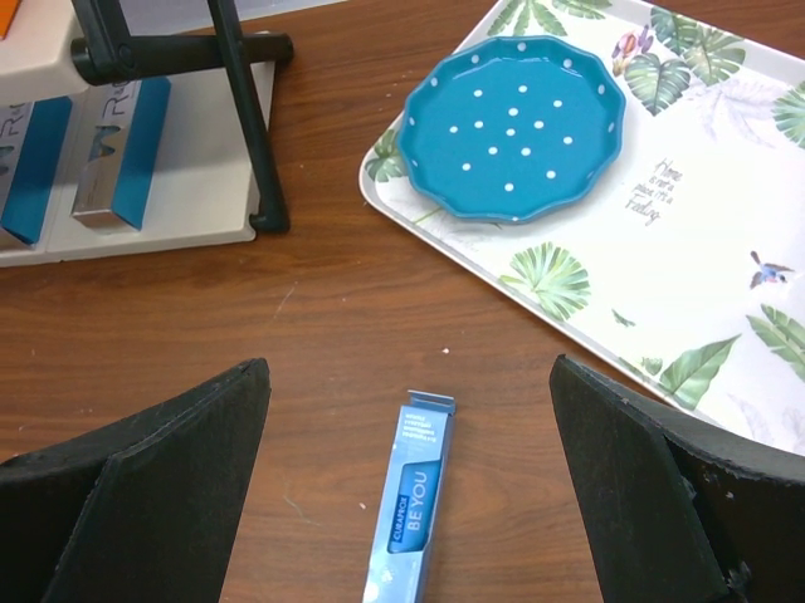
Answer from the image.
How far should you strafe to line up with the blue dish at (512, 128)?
Right 91mm
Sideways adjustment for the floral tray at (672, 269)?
Right 205mm
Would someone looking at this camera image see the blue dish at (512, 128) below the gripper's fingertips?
No
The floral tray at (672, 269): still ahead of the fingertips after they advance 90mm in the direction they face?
Yes
